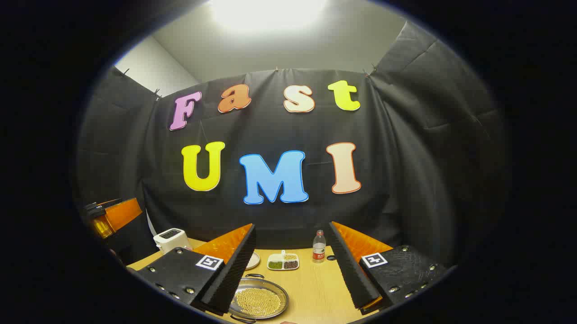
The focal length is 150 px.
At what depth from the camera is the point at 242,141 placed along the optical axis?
0.78 metres

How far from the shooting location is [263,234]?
2.382ft

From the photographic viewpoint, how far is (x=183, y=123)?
791 mm

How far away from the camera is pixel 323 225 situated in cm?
72.4

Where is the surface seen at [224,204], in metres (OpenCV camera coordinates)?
(-0.368, 0.247, 0.736)

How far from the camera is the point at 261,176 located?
0.76m

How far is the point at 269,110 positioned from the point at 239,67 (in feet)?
5.23

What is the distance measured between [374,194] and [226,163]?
2.876 feet

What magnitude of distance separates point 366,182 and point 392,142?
32.4cm

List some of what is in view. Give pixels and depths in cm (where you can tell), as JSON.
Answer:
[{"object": "small bottle", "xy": [319, 246], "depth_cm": 56.3}, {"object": "white appliance", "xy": [171, 239]}, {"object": "pot", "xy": [282, 294]}, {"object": "wooden table", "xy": [311, 288]}]

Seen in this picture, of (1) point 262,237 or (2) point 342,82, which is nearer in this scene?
(1) point 262,237

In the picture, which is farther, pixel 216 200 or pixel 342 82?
pixel 342 82

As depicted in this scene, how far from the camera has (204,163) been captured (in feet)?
2.48

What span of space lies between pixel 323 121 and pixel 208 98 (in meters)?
0.84

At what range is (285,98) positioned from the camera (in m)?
0.84

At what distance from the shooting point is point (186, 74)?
1.51 meters

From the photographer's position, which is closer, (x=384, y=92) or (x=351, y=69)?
(x=384, y=92)

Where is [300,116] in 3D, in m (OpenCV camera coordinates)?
(0.066, -0.332, 0.812)
